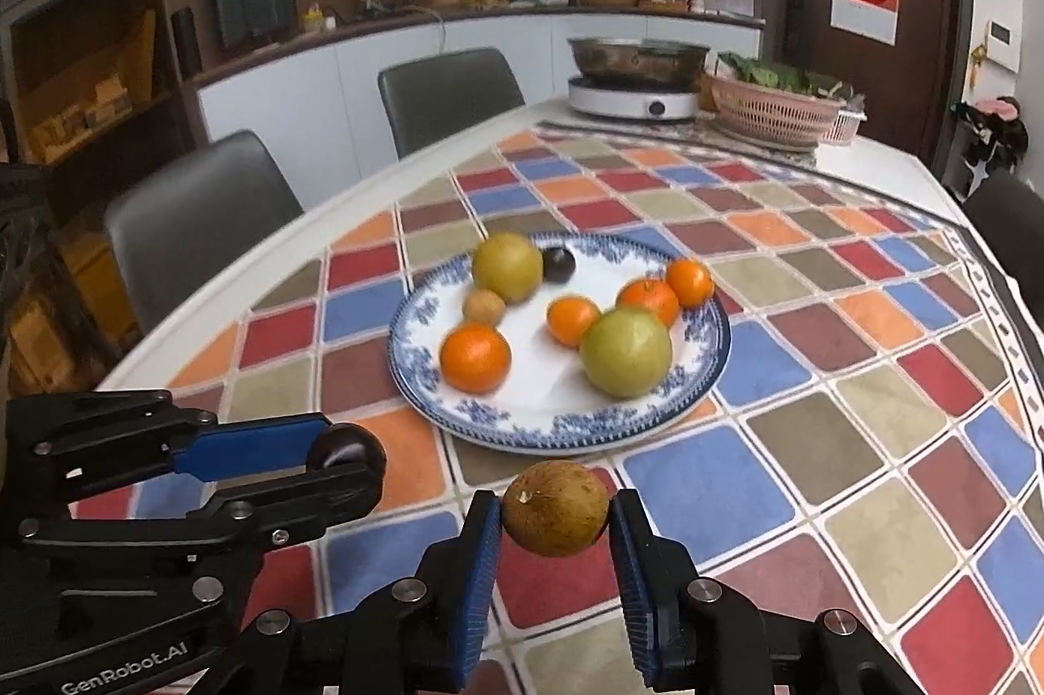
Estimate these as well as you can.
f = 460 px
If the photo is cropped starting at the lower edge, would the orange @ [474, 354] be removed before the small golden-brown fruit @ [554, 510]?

no

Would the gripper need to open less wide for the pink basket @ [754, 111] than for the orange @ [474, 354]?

no

